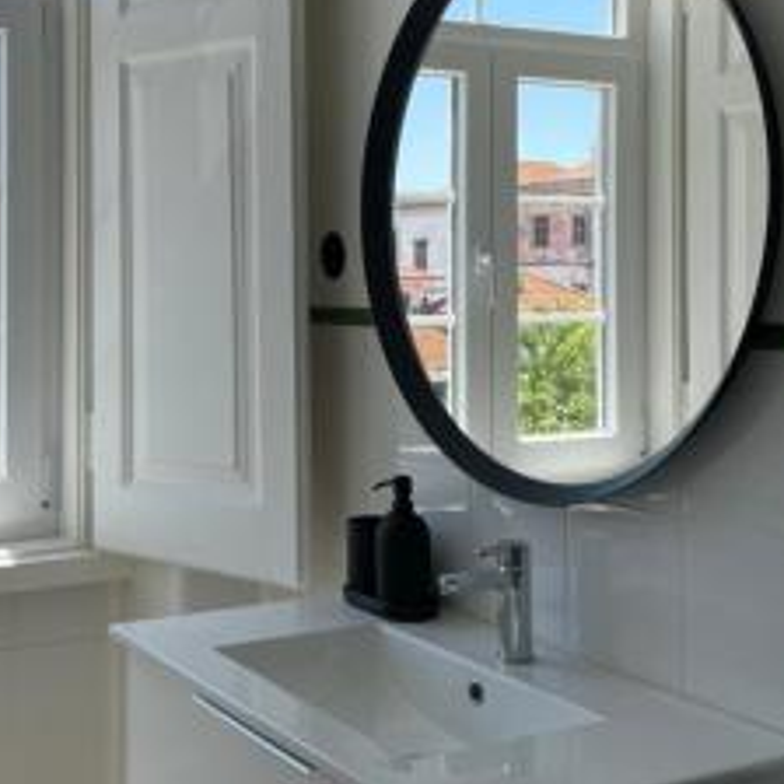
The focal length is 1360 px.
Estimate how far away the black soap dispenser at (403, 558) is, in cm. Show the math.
Opposite edges: (397, 474), (411, 623)
True size ≈ 20.4 cm
Size in pixels = √((411 - 397)² + (623 - 474)²) = 150 px
Depth = focal length · true size / size in pixels = 1360 · 20.4 / 150 = 185.0 cm
